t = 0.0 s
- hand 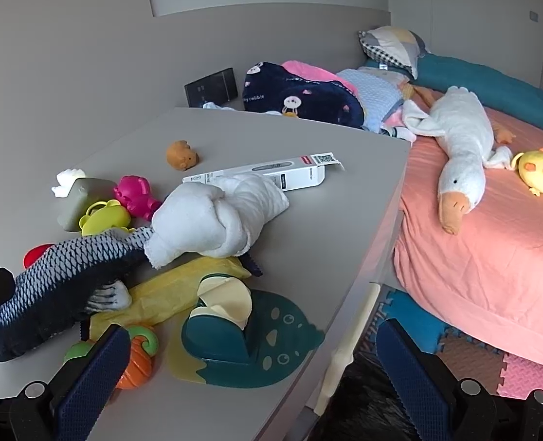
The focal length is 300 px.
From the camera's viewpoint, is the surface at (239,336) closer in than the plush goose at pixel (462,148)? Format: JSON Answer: {"estimate": true}
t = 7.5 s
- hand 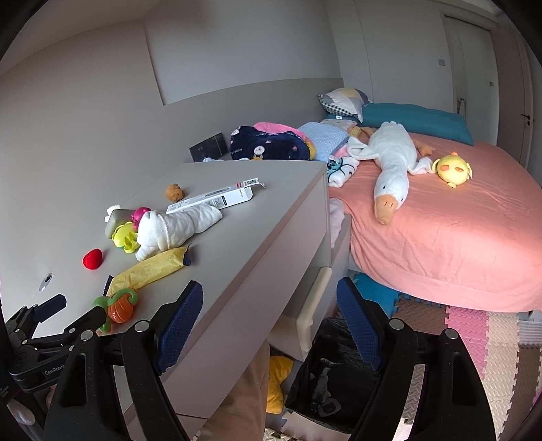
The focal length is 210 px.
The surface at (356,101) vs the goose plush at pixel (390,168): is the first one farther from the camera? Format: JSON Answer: {"estimate": true}
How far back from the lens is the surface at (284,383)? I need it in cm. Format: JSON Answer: {"estimate_cm": 66.1}
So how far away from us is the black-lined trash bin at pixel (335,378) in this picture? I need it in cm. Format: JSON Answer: {"estimate_cm": 60.1}
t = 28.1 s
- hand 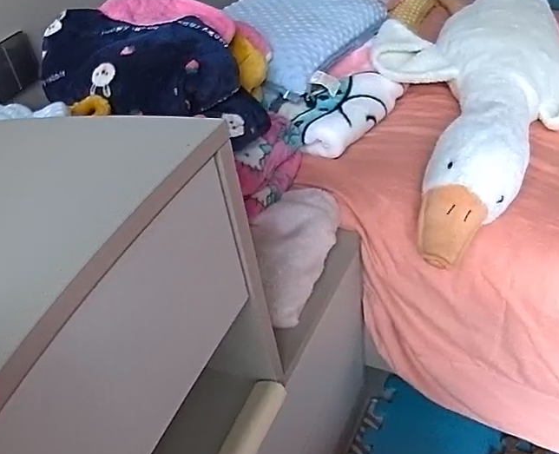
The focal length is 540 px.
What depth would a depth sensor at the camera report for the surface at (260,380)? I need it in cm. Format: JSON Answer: {"estimate_cm": 57.3}
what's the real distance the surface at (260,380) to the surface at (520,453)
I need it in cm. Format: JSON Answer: {"estimate_cm": 59.7}
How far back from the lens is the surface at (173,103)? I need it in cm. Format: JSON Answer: {"estimate_cm": 59.6}
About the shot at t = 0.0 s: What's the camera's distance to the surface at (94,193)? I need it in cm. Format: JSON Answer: {"estimate_cm": 28.2}
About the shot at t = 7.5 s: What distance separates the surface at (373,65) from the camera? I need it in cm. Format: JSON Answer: {"estimate_cm": 188.9}
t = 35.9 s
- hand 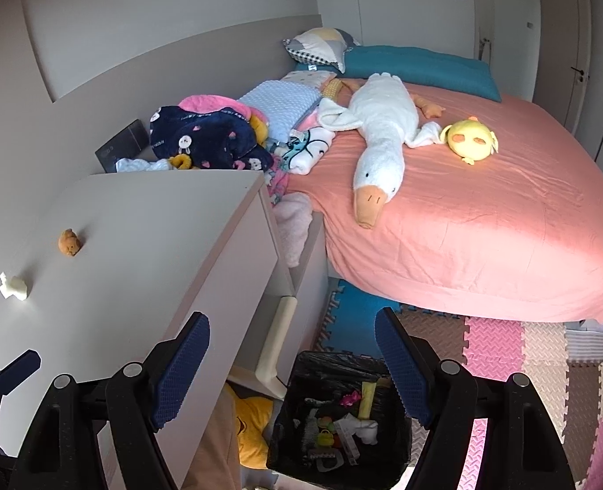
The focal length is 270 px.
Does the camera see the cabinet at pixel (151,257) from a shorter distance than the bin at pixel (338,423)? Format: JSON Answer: {"estimate": true}
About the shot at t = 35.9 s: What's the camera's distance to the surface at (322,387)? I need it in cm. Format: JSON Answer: {"estimate_cm": 74.4}
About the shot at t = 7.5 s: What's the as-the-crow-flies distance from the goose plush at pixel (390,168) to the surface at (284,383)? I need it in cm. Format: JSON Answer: {"estimate_cm": 95.5}
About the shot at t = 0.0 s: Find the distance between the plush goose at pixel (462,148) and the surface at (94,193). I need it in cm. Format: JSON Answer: {"estimate_cm": 93.6}
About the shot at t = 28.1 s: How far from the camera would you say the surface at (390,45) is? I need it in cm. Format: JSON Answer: {"estimate_cm": 95.4}
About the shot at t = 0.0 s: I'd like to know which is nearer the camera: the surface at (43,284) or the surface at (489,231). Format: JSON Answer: {"estimate": "surface at (43,284)"}
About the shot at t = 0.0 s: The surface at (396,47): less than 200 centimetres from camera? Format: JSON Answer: {"estimate": true}
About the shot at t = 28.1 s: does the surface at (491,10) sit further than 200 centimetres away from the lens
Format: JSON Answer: {"estimate": false}
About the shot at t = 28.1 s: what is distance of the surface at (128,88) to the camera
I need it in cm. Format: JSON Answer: {"estimate_cm": 60.9}
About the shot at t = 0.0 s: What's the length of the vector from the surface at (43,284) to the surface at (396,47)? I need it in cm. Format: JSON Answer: {"estimate_cm": 191.7}
